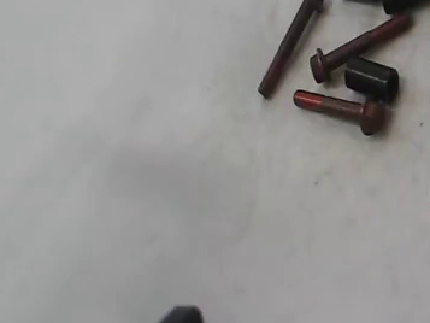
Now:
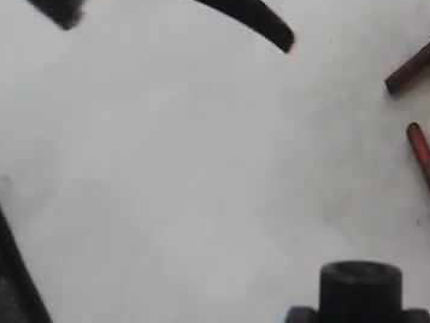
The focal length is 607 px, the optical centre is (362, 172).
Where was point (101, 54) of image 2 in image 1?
[14, 183]
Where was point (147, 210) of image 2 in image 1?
[93, 291]
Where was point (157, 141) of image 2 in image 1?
[83, 230]
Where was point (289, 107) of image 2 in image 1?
[183, 150]
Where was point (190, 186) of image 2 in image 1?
[123, 253]
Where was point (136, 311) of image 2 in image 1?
out of view
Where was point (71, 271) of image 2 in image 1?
out of view
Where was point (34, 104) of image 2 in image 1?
out of view
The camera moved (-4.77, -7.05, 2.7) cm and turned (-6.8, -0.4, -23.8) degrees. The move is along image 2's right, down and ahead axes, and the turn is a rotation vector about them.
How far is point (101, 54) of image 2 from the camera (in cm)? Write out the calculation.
Same point in image 1: (14, 183)
Lens distortion: small
Without the rotation = (14, 183) rotated by (6.8, 0.4, 23.8) degrees = (53, -30)
Disparity in y = -30 - 54 = -84 px
Pixels from centre = -30 - 172 = -202 px
Depth = (focal length · move down - pixels from centre · move ahead) / disparity = (607 · (-7.05) - (-202) · 2.7) / (-84) = (-4279.35 - (-545.4)) / (-84) = -3733.95 / (-84) = 44.5 cm
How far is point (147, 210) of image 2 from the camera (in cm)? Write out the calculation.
Same point in image 1: (93, 291)
Lens distortion: small
Without the rotation = (93, 291) rotated by (6.8, 0.4, 23.8) degrees = (89, 103)
Disparity in y = 103 - 210 = -107 px
Pixels from centre = 103 - 172 = -69 px
Depth = (focal length · move down - pixels from centre · move ahead) / disparity = (607 · (-7.05) - (-69) · 2.7) / (-107) = (-4279.35 - (-186.3)) / (-107) = -4093.05 / (-107) = 38.3 cm
